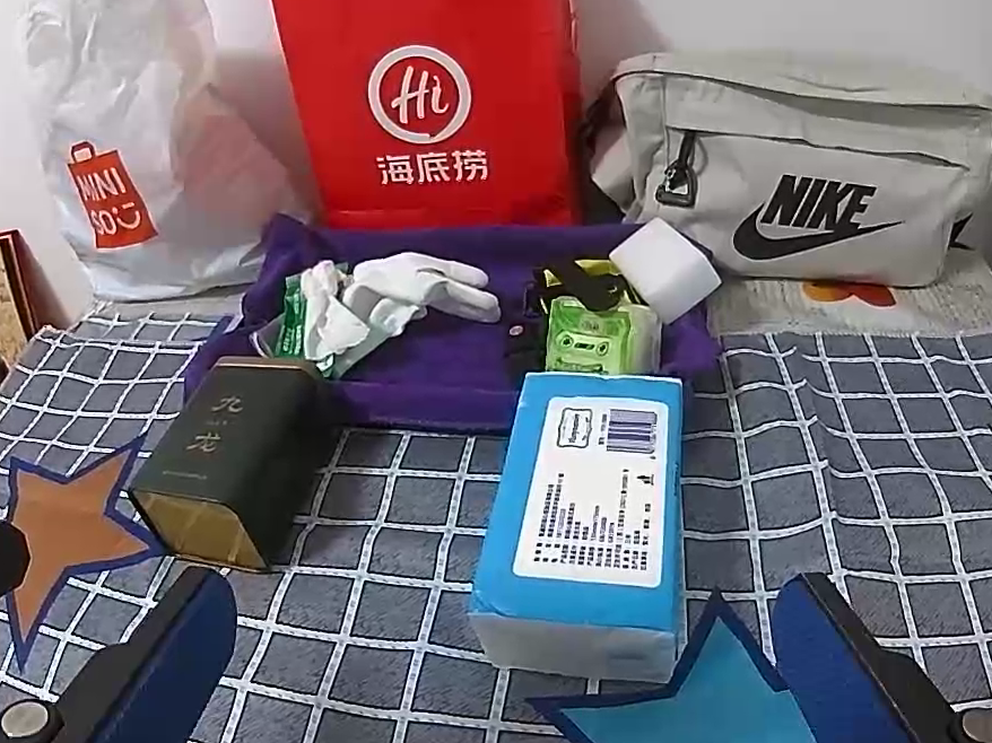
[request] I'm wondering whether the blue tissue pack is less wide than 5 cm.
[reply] No
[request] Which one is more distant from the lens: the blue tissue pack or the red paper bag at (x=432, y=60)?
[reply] The red paper bag
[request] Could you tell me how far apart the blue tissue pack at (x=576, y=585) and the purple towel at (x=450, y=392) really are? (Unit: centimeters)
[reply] Roughly 16.8 cm
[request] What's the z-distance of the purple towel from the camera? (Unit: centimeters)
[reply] Roughly 41.8 cm
